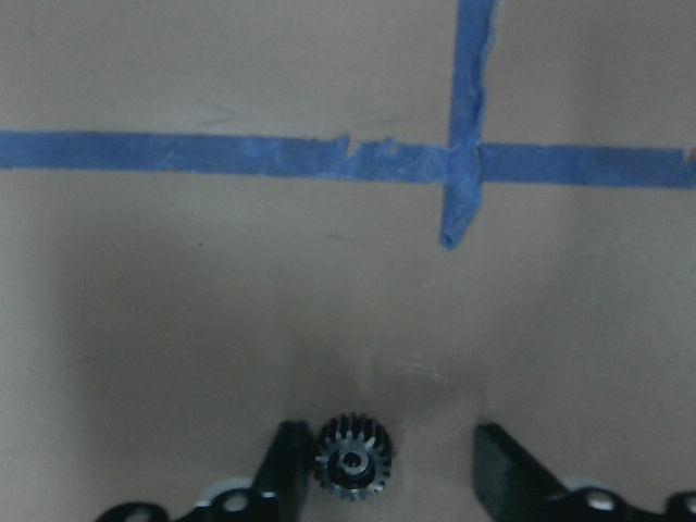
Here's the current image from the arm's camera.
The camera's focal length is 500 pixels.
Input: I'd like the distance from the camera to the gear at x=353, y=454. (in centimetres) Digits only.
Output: 13.9
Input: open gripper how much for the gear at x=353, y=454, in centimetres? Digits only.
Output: 2.1
